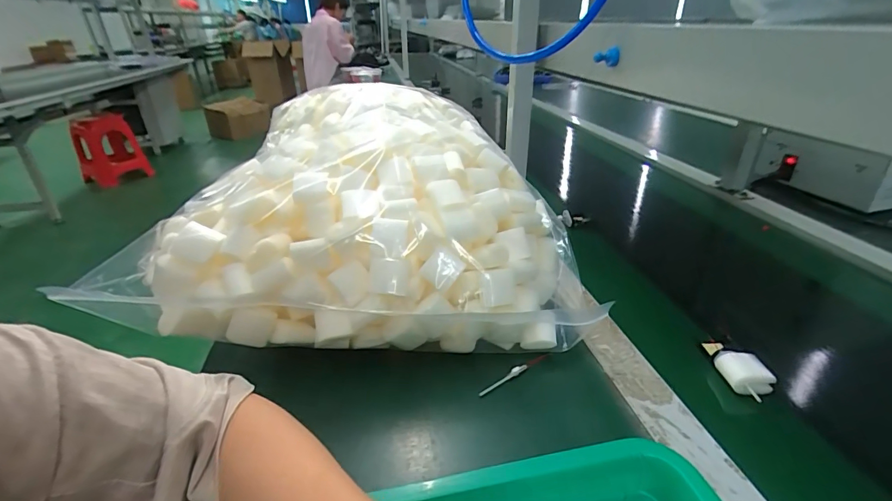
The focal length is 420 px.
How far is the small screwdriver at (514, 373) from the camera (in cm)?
40.7
